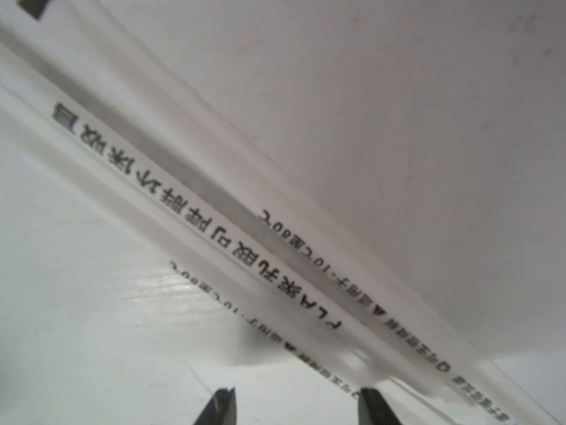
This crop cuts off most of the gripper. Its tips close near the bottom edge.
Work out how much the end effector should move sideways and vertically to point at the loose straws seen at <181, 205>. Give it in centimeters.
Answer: Left: 3.0 centimeters; up: 5.5 centimeters.
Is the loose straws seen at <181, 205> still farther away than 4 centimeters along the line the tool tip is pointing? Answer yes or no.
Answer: No.
